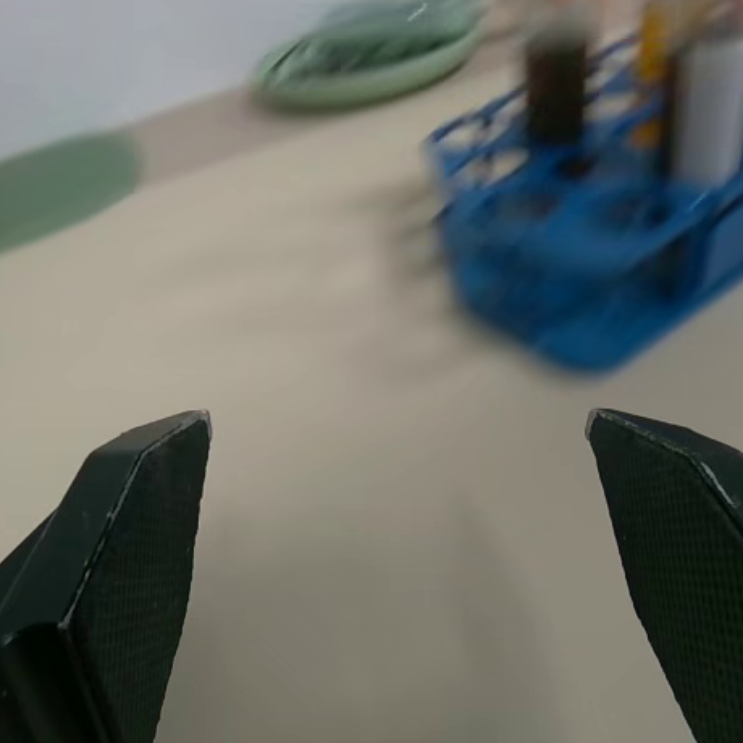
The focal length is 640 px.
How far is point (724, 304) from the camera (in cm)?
22.9
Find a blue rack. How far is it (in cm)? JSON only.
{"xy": [569, 222], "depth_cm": 21.2}
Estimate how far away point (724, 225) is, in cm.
21.0
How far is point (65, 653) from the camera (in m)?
0.058
